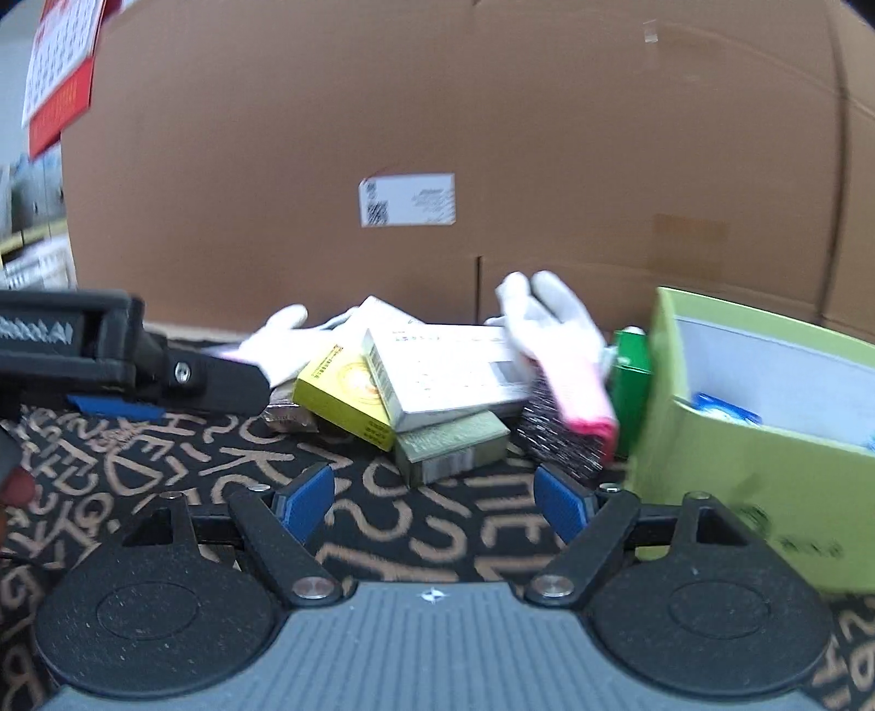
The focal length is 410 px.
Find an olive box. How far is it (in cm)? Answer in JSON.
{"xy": [454, 446], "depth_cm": 22.0}
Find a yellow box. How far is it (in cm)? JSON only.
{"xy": [345, 400], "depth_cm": 23.0}
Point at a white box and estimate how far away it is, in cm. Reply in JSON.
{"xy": [443, 378], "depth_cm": 24.5}
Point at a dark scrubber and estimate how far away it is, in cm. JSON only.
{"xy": [558, 432], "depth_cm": 21.8}
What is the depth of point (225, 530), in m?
0.079
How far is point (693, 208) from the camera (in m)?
0.261
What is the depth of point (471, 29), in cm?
23.4
